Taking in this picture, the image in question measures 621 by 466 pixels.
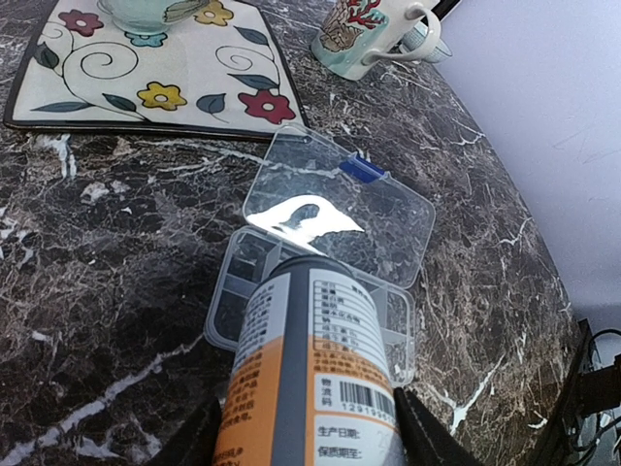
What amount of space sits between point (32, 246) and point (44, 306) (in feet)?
0.104

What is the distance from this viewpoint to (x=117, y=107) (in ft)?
0.564

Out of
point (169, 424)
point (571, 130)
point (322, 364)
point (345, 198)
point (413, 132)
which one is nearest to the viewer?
point (322, 364)

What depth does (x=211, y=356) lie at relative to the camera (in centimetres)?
15.3

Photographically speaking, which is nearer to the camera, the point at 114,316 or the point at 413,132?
the point at 114,316

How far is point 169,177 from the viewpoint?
18.7 centimetres

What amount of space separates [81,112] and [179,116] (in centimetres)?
6.2

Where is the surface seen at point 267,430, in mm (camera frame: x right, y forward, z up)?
(-8, 64, -43)

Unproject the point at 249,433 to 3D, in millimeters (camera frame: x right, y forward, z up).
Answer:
(-12, 65, -45)

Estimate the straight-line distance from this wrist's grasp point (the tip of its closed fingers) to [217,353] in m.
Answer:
0.077

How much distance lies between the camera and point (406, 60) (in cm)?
28.8

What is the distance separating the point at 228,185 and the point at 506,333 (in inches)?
11.88

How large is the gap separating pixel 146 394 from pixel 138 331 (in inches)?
1.19

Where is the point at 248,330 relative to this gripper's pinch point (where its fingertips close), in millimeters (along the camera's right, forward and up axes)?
(-19, 10, 23)

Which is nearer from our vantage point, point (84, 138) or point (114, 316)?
point (114, 316)

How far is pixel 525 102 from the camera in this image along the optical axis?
0.518 meters

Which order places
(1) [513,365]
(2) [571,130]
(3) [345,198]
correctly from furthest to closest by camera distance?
(2) [571,130] → (1) [513,365] → (3) [345,198]

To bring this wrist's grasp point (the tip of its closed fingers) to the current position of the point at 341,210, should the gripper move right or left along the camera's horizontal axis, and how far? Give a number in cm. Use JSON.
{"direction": "right", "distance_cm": 2.6}

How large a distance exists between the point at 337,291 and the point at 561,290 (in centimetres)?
53.9

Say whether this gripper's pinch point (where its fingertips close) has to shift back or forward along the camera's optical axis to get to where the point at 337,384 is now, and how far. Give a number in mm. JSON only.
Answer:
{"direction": "back", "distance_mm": 19}

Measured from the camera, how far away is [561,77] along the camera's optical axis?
44.5 cm

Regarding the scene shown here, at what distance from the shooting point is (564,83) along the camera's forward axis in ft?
1.457

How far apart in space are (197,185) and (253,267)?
0.063 meters

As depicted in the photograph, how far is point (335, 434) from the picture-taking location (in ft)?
0.201

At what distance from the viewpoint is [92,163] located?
0.164m

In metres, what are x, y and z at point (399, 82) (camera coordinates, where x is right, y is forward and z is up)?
(0.140, 0.433, 0.219)
